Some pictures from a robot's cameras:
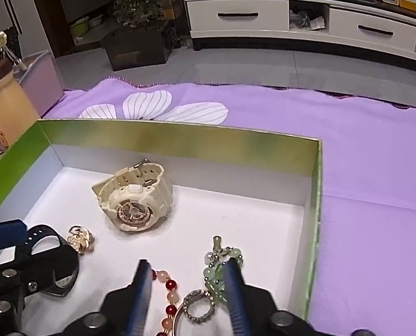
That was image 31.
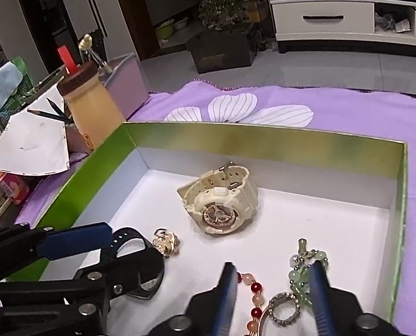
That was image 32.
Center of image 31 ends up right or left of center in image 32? Right.
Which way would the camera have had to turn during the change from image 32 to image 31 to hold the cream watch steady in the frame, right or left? Left.
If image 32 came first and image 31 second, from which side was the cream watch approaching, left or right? Right.
